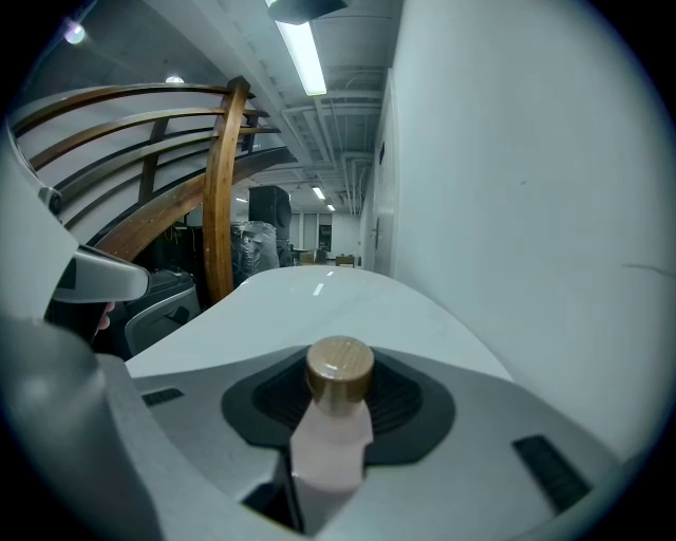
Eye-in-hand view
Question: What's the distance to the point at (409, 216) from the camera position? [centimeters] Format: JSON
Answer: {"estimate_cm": 60.4}

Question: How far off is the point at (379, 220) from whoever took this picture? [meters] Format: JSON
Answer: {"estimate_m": 1.419}

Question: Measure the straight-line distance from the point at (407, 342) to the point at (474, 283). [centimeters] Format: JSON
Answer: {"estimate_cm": 17.7}

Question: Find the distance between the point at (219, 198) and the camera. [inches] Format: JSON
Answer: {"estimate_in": 33.7}

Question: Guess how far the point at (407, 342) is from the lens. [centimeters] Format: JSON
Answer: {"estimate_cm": 18.5}

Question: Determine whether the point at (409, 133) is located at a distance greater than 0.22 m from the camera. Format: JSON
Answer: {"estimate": true}

